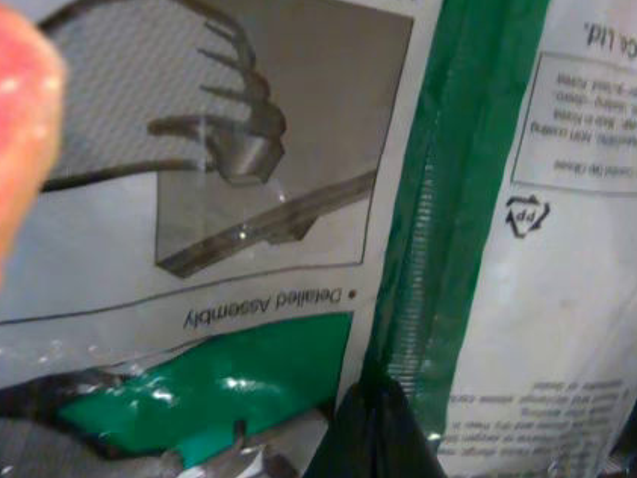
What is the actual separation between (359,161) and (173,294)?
0.112 feet

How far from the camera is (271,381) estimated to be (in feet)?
0.28

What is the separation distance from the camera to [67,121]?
0.213ft

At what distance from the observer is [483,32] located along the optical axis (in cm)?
7.7

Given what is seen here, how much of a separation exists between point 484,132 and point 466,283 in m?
0.03

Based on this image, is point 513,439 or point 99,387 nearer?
point 99,387

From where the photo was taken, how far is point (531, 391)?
99 mm

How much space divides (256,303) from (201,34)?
39 millimetres

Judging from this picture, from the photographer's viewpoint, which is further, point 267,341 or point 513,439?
point 513,439

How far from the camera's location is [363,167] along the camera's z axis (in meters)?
0.08

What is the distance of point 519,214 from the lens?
0.09 m

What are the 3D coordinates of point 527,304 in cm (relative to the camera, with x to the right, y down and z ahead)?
(4.1, 1.3, 9.3)

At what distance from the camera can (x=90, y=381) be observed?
7.4cm

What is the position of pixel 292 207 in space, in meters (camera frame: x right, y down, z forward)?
(-0.004, -0.005, 0.075)

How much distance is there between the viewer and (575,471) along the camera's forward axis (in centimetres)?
11.1

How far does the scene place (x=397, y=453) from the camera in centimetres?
6.8

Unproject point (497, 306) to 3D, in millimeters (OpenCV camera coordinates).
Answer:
(35, 13, 92)

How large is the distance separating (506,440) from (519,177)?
5.8 centimetres

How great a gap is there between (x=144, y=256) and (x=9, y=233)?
0.02m

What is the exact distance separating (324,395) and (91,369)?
38 millimetres
